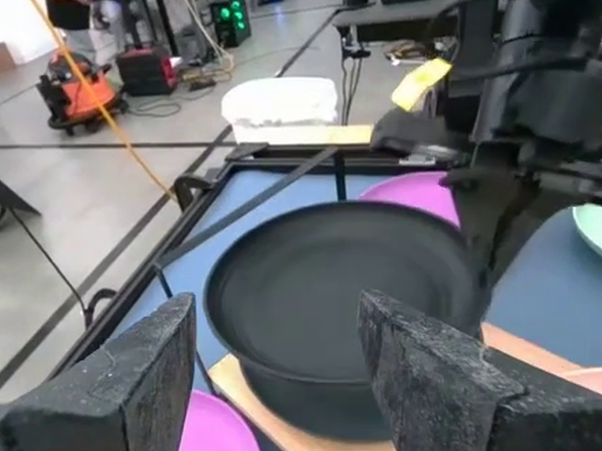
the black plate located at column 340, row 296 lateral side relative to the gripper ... Right
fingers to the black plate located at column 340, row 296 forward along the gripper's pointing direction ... 0.21 m
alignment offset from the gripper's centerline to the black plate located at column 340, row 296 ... Right: 0.07 m and down: 0.10 m
